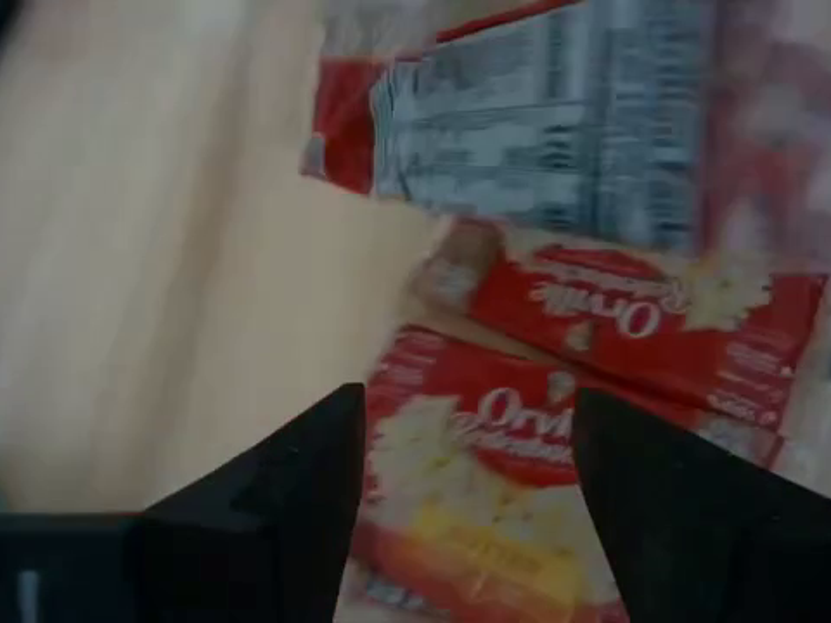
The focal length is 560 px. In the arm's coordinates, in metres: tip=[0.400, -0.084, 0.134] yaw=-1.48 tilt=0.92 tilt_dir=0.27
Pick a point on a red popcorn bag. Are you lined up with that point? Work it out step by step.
Red popcorn bag: at (475, 535)
Where the gripper would land if it went straight down: (523, 517)
Gap right in the image: about -0.016 m
Gap up in the image: about -0.005 m
Image right, in the arm's axes = (cos(yaw), sin(yaw)) = (cos(-1.48), sin(-1.48)) = (0.091, -0.996)
Image up, in the arm's axes = (-sin(yaw), cos(yaw)) = (0.996, 0.091)
Move = gap right * image right + gap up * image up = -0.016 * (0.091, -0.996) + (-0.005) * (0.996, 0.091) = (-0.006, 0.015) m
New position = tip + move = (0.400, -0.084) + (-0.006, 0.015) = (0.394, -0.069) m
Length of the move = sqrt((-0.006)^2 + 0.015^2) = 0.016 m
Lined up (within 0.02 m)? 0.016 < 0.02, so yes
